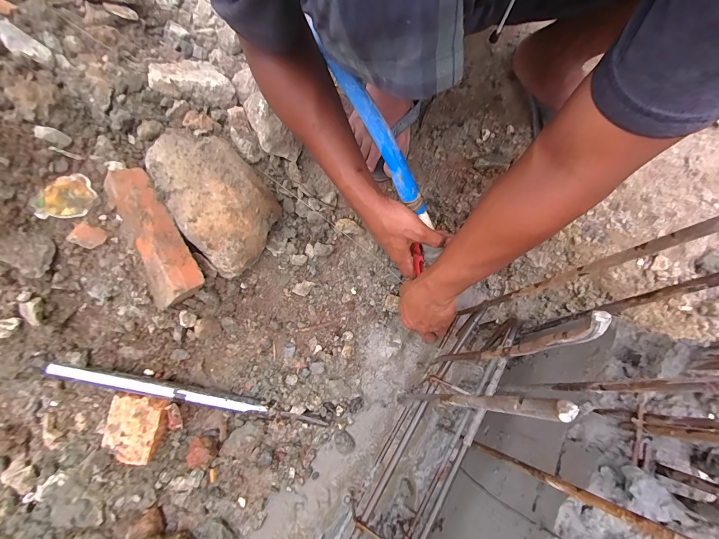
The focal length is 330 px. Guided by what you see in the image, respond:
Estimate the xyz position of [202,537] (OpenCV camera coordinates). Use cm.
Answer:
(-24.2, 41.2, 50.7)

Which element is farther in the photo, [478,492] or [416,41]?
[478,492]

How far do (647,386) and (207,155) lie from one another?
1.820 feet

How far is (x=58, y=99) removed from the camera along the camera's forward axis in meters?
0.432

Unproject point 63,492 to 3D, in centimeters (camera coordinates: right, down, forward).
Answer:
(-44.1, 33.3, 49.1)

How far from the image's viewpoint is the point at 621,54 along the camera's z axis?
9.21 inches

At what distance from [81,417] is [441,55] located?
26.58 inches

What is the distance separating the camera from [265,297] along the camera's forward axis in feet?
1.831

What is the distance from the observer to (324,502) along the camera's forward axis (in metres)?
0.541

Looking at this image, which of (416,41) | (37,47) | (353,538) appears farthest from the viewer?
(37,47)

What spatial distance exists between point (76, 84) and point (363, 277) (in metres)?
0.497

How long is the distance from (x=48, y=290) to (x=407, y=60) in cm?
52.9

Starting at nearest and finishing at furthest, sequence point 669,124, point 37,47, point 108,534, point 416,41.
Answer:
point 416,41, point 669,124, point 37,47, point 108,534

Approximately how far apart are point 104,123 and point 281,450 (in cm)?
55.8

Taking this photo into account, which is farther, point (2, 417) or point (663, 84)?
point (2, 417)

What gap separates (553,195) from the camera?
1.006 feet

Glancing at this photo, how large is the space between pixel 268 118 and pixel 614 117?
1.430ft

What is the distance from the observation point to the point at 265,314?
0.559 m

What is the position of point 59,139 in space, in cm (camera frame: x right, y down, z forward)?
(-38.9, -16.8, 42.7)

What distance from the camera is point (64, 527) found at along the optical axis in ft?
1.615

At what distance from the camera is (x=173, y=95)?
50.7 cm

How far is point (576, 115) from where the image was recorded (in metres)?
0.271
